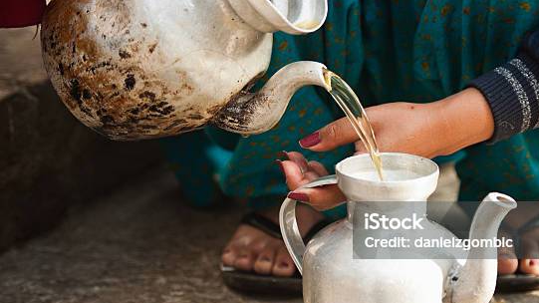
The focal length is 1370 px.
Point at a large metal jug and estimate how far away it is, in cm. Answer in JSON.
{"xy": [183, 29], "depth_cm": 109.7}
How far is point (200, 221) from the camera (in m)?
1.553
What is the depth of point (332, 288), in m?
1.082
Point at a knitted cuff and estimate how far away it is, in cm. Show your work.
Position in the image: (518, 97)
Endpoints: (500, 66), (535, 128)
Size in the image = sqrt((535 - 500)^2 + (128 - 66)^2) = 71 px
Actual size: about 6.3 cm
Depth = focal length * actual size / size in the image = 1370 * 6.3 / 71 = 121.6 cm
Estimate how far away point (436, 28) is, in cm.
129.0
